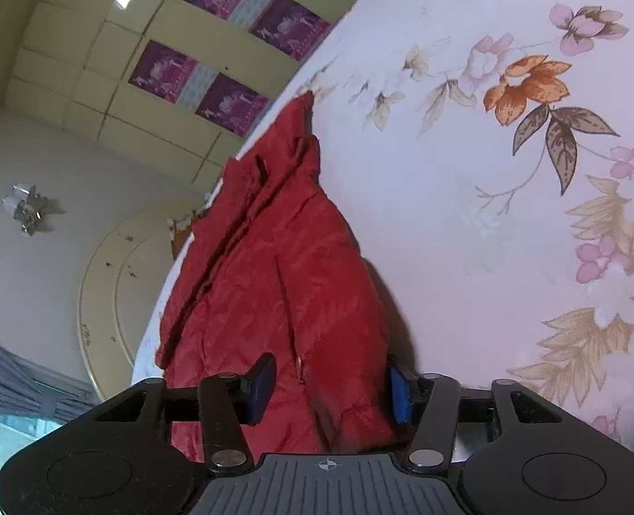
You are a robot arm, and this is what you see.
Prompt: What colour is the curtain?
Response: Greyish blue

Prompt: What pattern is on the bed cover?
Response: It has a print of flowers and leaves on a pale background.

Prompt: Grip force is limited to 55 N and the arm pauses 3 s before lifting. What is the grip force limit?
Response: The grip force limit is 55 N.

Prompt: Which is at a greater distance from the camera, the curved headboard at (112,284) or the bedspread at (508,194)?
Response: curved headboard

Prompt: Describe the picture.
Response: A black gripper is positioned at a red jacket lying on a floral bed cover, with a cream headboard, a wall light and a tiled wall behind it.

